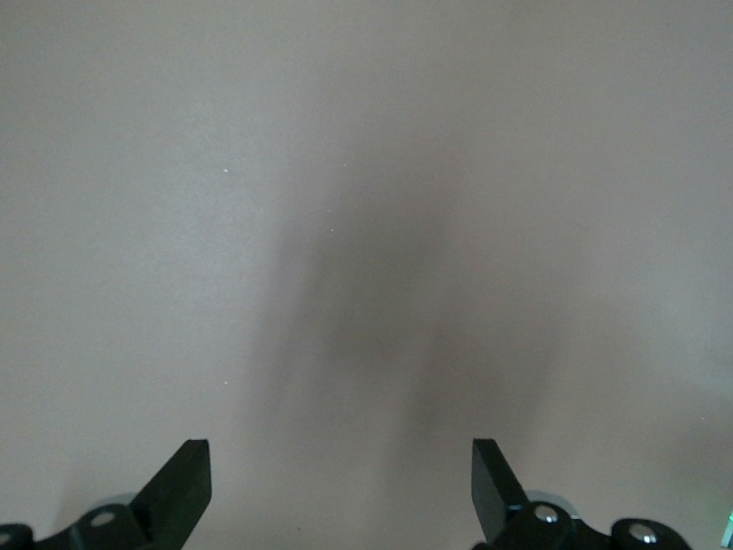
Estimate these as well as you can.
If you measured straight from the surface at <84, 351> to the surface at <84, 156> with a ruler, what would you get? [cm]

14.1 cm

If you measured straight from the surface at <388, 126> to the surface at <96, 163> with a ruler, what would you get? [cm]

21.5 cm

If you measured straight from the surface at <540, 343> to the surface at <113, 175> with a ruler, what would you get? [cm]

37.1 cm

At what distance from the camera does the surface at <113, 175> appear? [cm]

31.5 cm

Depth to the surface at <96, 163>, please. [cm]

31.2 cm

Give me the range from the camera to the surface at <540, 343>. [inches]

15.7 in

